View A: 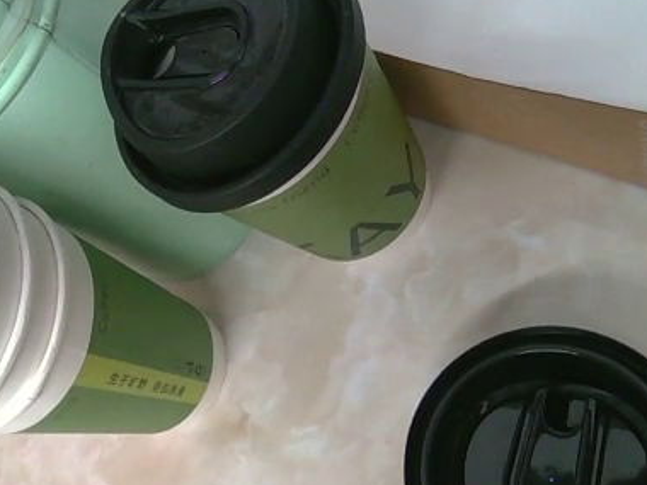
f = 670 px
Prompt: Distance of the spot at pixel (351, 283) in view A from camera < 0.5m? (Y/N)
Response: Y

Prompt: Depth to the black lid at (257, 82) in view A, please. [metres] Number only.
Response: 0.19

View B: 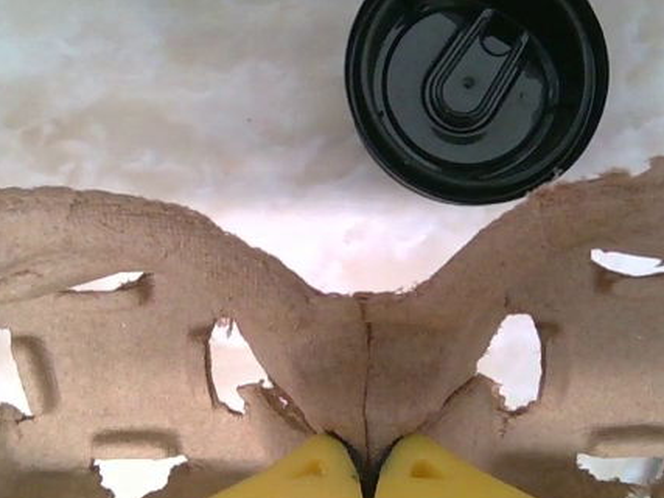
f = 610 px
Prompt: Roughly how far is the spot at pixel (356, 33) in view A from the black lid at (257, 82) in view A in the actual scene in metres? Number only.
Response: 0.03

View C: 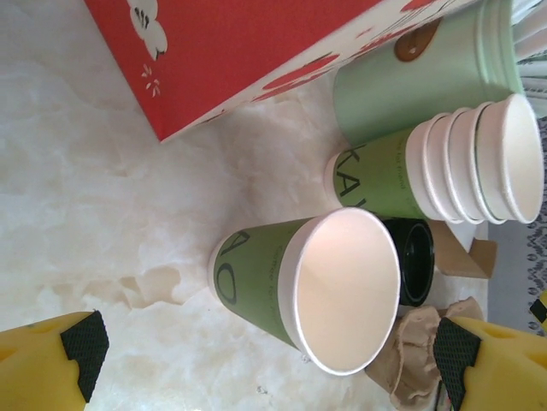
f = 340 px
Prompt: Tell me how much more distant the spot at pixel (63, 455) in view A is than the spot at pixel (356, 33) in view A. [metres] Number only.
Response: 0.14

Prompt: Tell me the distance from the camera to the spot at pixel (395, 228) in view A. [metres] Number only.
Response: 0.27

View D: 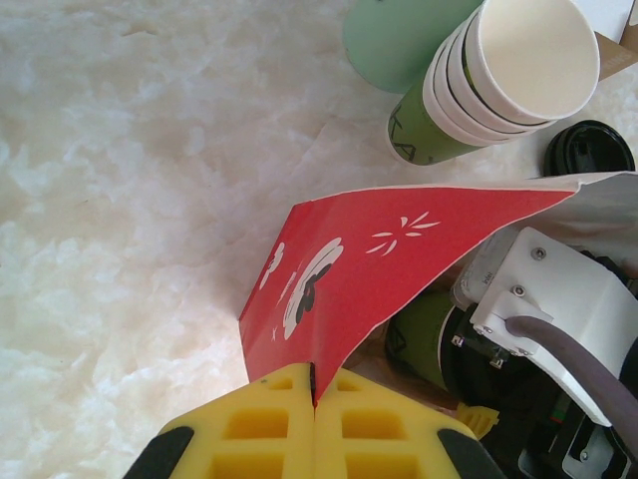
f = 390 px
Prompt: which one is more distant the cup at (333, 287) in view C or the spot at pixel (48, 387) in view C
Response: cup at (333, 287) in view C

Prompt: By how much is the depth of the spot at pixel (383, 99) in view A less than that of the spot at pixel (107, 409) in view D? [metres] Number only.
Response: 0.08

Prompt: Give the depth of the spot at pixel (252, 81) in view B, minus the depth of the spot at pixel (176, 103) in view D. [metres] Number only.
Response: -0.09

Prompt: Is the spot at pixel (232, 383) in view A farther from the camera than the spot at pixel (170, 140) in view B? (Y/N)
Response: Y

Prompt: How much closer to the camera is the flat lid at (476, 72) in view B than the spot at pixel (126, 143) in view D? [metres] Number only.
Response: 0.10

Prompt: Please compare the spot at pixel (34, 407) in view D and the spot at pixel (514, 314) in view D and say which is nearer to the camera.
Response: spot at pixel (514, 314) in view D

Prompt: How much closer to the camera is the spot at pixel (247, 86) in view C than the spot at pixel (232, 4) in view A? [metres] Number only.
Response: 0.05

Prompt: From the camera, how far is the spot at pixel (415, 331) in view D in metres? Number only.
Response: 0.28

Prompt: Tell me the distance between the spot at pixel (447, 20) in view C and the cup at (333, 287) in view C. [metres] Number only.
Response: 0.22

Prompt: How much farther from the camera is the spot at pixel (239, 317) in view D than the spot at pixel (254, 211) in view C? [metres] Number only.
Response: 0.05

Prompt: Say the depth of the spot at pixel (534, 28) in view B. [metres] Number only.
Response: 0.21

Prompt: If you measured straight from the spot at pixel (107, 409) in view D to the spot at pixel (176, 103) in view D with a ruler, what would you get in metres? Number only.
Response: 0.25

